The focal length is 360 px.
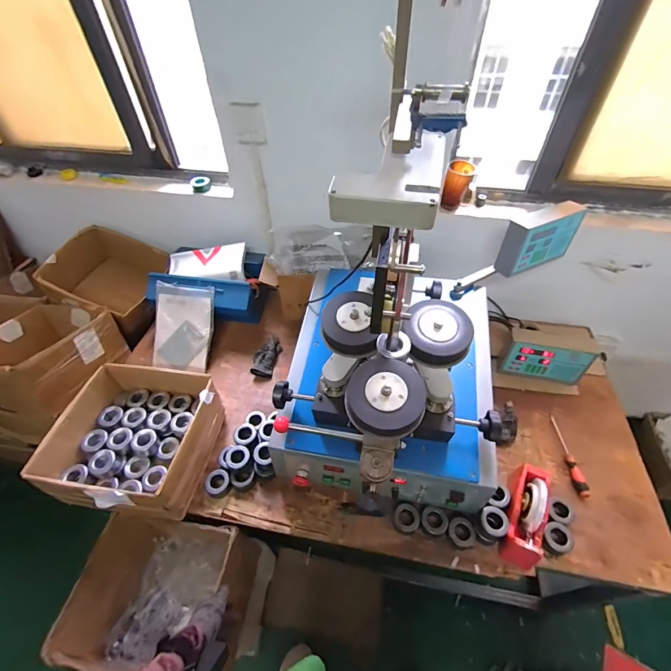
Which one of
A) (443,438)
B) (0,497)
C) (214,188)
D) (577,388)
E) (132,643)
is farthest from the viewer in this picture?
(0,497)

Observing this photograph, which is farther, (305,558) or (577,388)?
(305,558)

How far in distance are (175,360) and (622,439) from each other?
131.3cm

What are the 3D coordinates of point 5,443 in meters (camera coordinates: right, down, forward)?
(-1.181, 0.385, 1.270)

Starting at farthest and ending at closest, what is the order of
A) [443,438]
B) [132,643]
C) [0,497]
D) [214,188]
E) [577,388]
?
1. [0,497]
2. [214,188]
3. [577,388]
4. [132,643]
5. [443,438]

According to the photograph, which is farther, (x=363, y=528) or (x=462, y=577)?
(x=462, y=577)

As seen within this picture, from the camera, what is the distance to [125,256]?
138.3 centimetres

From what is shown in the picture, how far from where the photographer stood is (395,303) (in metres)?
0.62

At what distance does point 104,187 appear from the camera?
1319 mm

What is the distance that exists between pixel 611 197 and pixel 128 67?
146.6 centimetres

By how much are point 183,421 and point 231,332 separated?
356 mm

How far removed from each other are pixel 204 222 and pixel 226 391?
0.63m

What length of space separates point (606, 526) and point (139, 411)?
1200 mm

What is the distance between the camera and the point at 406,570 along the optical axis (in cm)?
127.4

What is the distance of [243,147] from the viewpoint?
3.385ft

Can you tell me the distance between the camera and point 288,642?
1.14 metres

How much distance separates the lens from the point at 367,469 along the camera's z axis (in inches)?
25.93

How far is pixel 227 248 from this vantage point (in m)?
1.22

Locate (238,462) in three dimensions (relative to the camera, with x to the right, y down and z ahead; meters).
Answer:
(-0.245, 0.320, 0.893)

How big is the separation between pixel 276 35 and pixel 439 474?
1.07 metres

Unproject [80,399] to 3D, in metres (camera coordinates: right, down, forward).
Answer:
(-0.646, 0.162, 0.899)

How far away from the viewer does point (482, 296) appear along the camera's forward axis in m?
0.99
